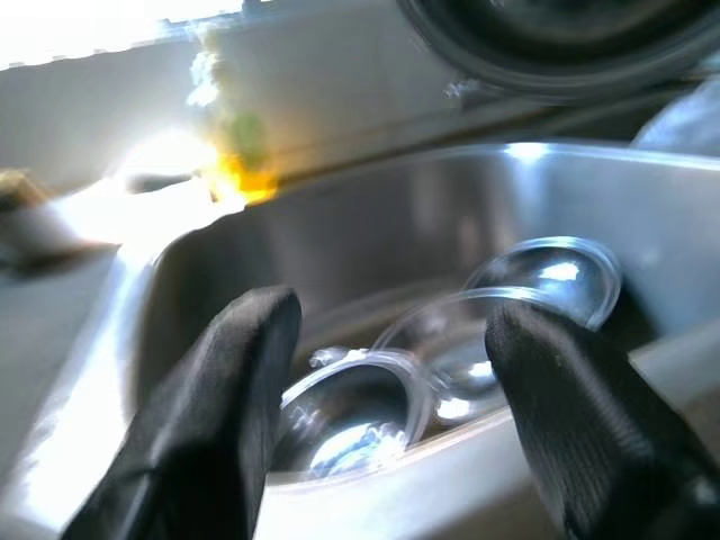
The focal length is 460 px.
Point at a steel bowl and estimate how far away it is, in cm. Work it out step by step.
Location: (576, 270)
Edges: (499, 255), (619, 293)
Apparent size = √((619 - 499)² + (293 - 255)²) = 126 px
True size ≈ 13.3 cm
Distance = focal length · true size / apparent size = 460 · 13.3 / 126 = 48.6 cm
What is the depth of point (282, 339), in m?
0.087
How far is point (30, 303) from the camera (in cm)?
35.6
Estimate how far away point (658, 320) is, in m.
0.432
